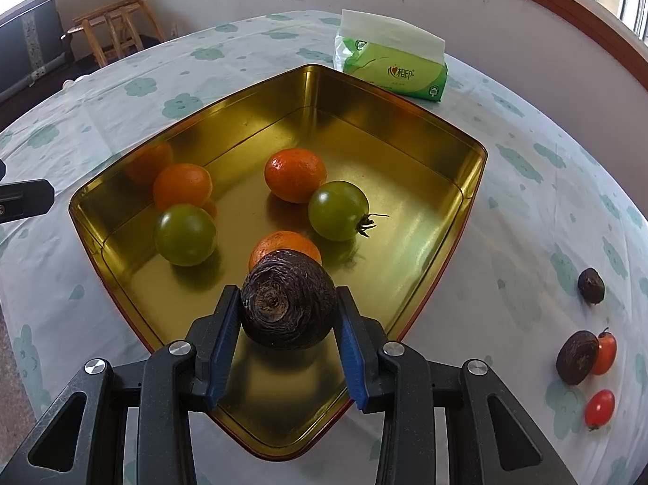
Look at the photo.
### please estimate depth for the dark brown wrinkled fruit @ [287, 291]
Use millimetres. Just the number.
104

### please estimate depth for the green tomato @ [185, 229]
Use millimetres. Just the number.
148

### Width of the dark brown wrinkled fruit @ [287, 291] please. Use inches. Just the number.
1.4

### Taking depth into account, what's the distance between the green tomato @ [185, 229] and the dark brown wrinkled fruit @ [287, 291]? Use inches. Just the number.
2.9

